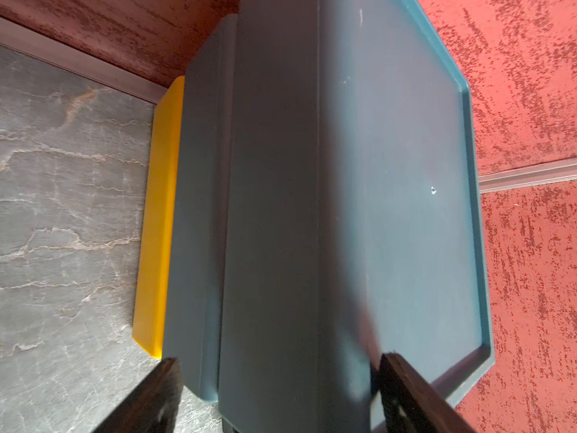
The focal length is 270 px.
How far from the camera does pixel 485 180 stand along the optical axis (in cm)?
61.8

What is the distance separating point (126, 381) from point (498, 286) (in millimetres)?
712

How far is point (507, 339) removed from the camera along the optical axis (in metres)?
0.582

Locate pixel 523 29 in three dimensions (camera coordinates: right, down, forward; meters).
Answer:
(0.197, -0.147, 0.229)

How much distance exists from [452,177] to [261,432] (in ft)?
0.567

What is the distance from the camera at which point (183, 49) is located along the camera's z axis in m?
0.249

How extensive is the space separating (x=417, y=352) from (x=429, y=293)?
0.028 metres

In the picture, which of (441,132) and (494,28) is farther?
(494,28)

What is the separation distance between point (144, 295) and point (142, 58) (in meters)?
0.214

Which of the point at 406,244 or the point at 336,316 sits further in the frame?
the point at 406,244

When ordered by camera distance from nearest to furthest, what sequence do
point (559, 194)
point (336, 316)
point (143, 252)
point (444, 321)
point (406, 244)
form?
point (336, 316) → point (406, 244) → point (444, 321) → point (143, 252) → point (559, 194)

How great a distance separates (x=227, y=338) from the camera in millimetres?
118

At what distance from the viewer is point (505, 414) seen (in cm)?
57.0

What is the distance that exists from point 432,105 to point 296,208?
0.125 meters

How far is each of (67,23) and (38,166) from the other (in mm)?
118

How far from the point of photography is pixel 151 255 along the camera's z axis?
0.674 ft

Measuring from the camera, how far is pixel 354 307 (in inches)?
3.21

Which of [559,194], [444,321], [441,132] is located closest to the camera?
[444,321]

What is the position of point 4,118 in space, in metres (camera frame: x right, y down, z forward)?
(-0.211, -0.069, 0.190)

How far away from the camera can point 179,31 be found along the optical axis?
0.752 ft

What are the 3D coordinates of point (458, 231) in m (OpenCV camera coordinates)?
(0.109, 0.009, 0.175)

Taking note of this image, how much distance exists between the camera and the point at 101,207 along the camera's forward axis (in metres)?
0.227
